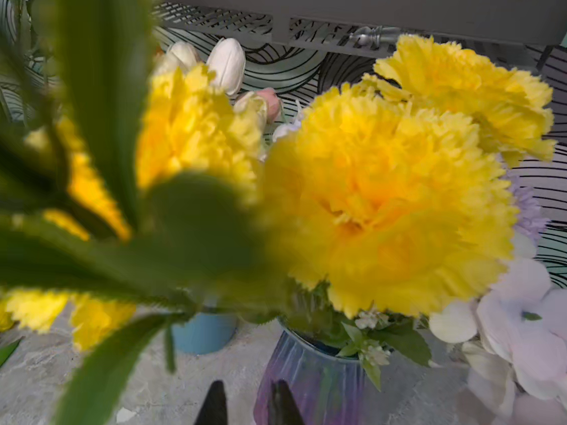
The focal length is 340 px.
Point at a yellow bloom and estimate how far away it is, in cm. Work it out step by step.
Pixel: (385, 193)
Edges: (352, 87), (423, 314)
Apparent size = √((423 - 352)² + (314 - 87)²) = 238 px
Physical size ≈ 7.0 cm
Depth = focal length · physical size / apparent size = 340 · 7.0 / 238 = 10.0 cm
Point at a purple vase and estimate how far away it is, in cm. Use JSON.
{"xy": [325, 379], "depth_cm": 26.1}
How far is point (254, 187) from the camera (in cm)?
6.3
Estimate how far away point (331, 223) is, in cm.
9.6
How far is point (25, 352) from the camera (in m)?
0.429
